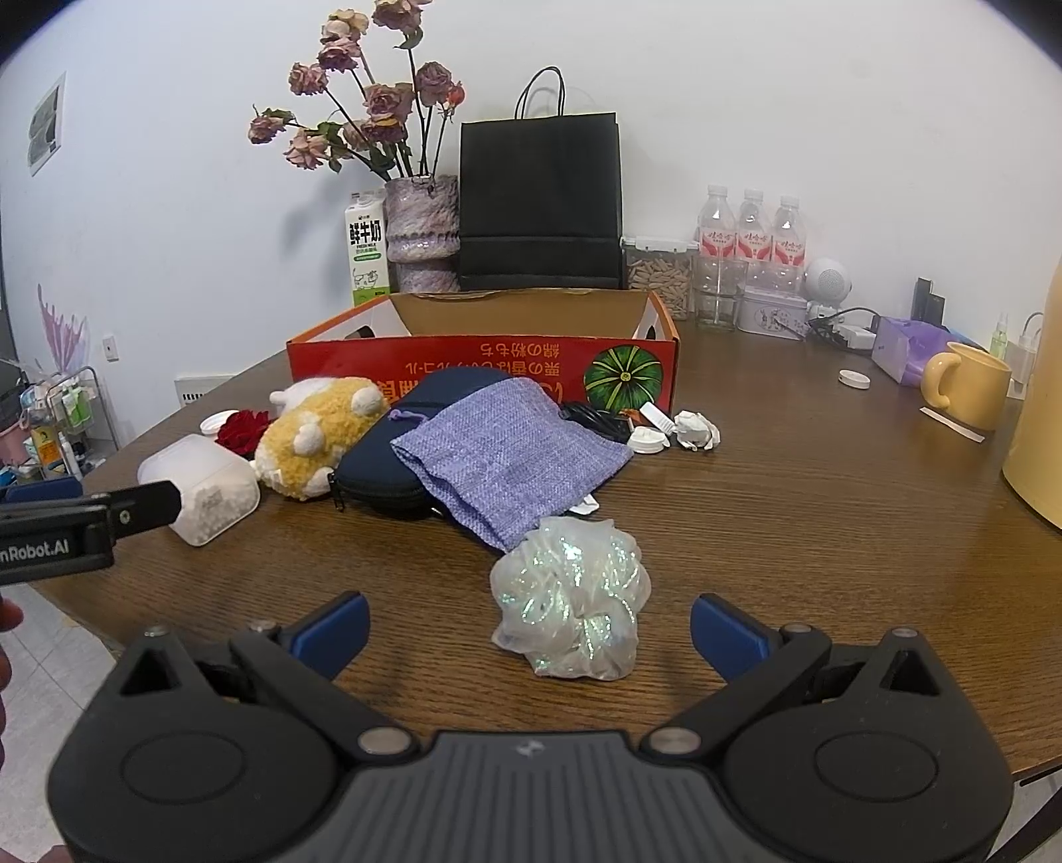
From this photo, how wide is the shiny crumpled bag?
about 58 mm
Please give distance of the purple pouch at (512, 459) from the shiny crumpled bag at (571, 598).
about 122 mm
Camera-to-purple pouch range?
about 276 mm
